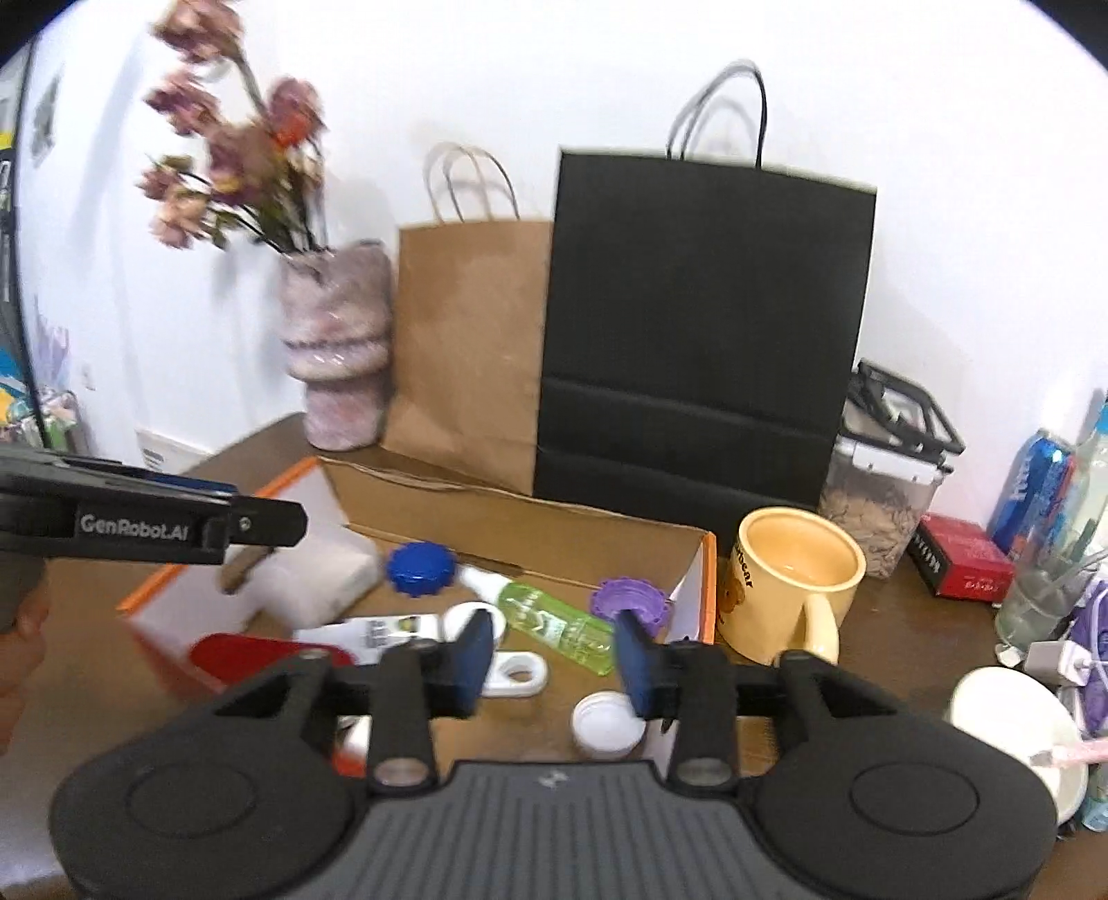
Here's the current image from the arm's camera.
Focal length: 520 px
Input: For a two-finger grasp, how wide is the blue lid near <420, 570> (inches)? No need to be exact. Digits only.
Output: 2
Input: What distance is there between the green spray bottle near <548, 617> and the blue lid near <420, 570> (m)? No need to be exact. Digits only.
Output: 0.11
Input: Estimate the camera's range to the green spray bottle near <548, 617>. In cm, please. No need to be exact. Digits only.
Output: 32
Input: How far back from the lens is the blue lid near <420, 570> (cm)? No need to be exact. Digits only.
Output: 38
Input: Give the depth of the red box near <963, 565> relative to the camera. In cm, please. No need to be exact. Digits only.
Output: 36
